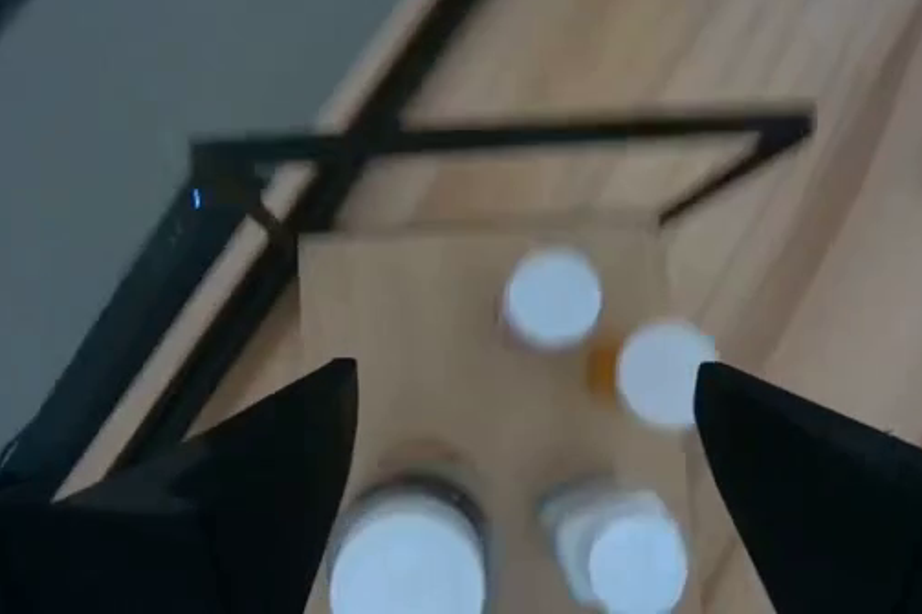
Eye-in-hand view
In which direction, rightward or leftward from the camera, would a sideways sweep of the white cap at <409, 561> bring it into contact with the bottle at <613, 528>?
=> Rightward.
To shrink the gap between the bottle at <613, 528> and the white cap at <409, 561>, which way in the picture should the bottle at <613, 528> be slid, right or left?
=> Left.
